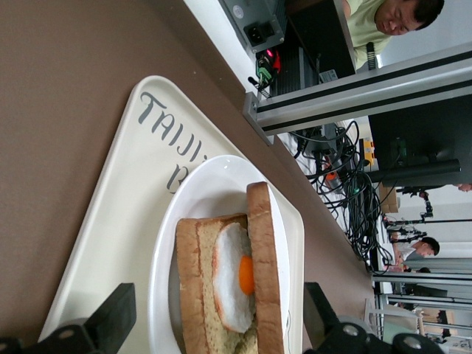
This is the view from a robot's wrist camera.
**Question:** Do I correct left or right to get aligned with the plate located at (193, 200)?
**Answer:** Left.

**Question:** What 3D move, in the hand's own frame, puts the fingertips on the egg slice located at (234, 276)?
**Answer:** Right: 7 mm, down: 23 mm, forward: 68 mm.

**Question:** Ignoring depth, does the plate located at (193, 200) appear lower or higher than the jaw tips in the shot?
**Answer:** Higher.

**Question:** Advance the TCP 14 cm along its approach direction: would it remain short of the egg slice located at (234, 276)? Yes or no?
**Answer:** No.

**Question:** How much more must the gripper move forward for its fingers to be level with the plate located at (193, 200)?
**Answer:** 74 mm.

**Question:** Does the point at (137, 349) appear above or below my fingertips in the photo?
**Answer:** Below.

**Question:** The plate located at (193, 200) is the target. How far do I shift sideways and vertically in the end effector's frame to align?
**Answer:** Left: 27 mm, up: 40 mm.

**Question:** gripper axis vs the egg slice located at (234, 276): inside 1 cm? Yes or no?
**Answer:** No.

